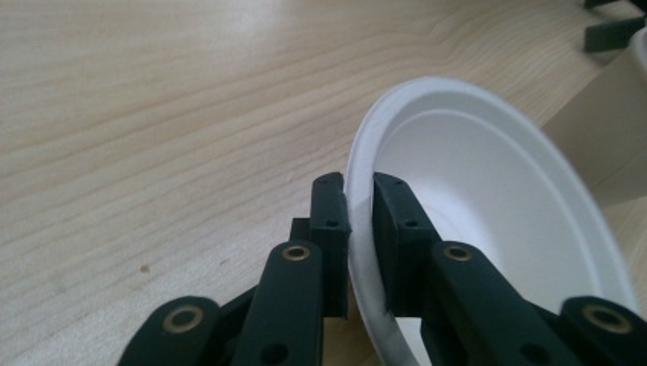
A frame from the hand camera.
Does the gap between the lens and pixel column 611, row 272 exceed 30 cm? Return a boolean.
False
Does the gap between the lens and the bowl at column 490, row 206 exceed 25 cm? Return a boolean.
False
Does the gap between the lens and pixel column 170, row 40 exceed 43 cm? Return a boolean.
False
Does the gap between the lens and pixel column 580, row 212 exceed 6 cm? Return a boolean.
True
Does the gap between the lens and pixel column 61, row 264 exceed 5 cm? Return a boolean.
True
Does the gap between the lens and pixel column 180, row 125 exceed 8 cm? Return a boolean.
True
